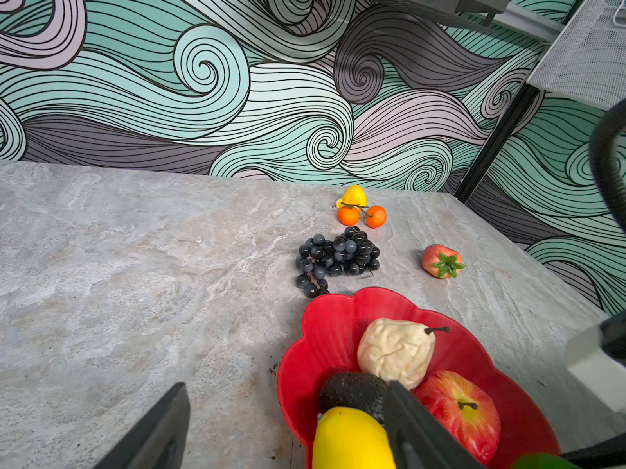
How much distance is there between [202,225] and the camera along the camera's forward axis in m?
0.430

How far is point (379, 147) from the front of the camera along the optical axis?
0.707 m

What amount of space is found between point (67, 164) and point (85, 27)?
0.773 ft

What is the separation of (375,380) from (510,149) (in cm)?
77.6

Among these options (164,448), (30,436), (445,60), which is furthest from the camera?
(445,60)

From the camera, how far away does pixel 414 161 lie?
0.768 metres

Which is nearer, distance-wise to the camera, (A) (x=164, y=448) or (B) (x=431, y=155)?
(A) (x=164, y=448)

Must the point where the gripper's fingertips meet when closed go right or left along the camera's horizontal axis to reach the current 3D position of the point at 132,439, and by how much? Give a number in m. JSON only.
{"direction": "left", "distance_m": 0.036}

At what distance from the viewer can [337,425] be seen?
0.614 ft

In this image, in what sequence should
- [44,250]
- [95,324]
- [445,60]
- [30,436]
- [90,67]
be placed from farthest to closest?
1. [445,60]
2. [90,67]
3. [44,250]
4. [95,324]
5. [30,436]

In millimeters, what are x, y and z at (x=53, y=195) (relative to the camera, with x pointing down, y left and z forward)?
(-60, 419, 384)

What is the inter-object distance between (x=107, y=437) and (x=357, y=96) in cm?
66.6

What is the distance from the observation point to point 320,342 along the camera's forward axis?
0.287 meters

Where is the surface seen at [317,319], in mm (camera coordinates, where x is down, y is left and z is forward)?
(89, -4, 295)

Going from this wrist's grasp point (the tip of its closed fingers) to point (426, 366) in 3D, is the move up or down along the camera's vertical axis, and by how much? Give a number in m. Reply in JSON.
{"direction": "down", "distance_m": 0.068}

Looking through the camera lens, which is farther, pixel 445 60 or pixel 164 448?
pixel 445 60

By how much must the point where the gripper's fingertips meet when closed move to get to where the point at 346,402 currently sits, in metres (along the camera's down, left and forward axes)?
(0.087, -0.038, 0.140)

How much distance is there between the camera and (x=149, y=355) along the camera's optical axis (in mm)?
253

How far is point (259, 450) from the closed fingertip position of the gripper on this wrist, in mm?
184

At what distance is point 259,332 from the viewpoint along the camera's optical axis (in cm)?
30.9

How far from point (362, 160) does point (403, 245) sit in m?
0.264

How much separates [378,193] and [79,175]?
657mm

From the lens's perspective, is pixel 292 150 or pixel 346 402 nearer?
pixel 346 402

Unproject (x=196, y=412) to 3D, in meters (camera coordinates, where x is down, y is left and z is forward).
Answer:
(0.153, 0.107, 0.230)

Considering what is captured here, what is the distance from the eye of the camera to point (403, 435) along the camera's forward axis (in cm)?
8.1

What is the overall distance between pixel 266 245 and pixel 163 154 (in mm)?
310

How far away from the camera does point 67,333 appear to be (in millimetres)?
245
